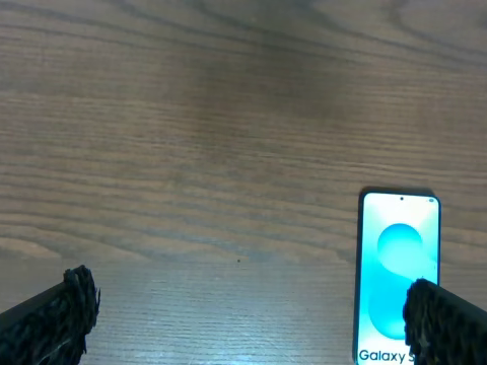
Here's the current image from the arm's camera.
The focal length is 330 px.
- the phone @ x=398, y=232 L/R of the fingertips: right
- forward reach from fingertips to the phone: 177 mm
